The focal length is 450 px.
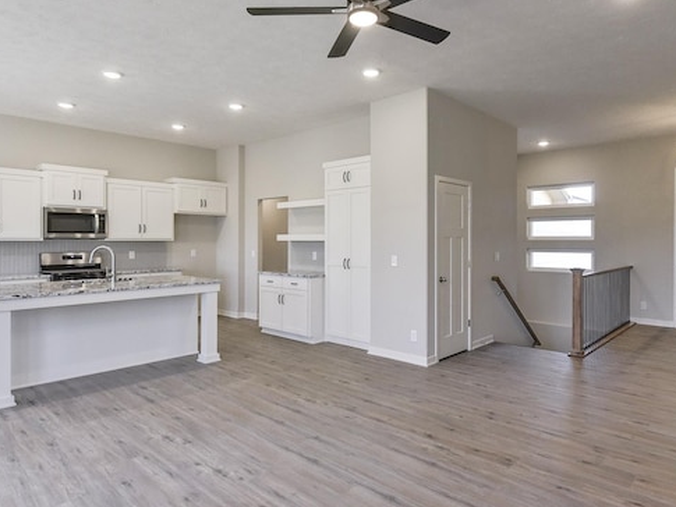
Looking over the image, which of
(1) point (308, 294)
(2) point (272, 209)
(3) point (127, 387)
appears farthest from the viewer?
(2) point (272, 209)

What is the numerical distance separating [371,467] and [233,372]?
231cm

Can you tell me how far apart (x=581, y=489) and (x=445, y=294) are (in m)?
2.78

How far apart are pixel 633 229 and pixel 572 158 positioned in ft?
5.11

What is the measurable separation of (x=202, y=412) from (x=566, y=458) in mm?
2633

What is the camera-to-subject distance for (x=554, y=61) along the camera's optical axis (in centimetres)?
409

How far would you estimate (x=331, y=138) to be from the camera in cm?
652

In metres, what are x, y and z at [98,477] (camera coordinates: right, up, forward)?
(-1.40, -1.31, 2.64)

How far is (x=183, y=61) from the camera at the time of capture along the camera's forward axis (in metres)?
4.17

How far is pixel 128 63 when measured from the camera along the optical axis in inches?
165

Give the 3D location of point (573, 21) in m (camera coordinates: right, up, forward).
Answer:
(1.77, 1.75, 3.34)

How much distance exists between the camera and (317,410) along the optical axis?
3.67 metres

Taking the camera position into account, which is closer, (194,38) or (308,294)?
(194,38)

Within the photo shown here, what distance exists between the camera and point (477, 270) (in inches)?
226

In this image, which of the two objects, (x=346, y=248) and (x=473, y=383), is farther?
(x=346, y=248)

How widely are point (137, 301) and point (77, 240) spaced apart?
250 cm

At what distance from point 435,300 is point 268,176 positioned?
3815 mm

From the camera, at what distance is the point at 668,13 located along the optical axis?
3.19 meters

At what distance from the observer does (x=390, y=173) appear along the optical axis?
5147 mm

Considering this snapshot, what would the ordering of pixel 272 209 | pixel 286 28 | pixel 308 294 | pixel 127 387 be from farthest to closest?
pixel 272 209, pixel 308 294, pixel 127 387, pixel 286 28

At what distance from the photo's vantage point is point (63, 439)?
3.13m

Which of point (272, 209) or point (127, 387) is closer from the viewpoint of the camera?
point (127, 387)

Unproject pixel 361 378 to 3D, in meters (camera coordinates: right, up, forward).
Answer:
(0.24, -1.25, 4.49)
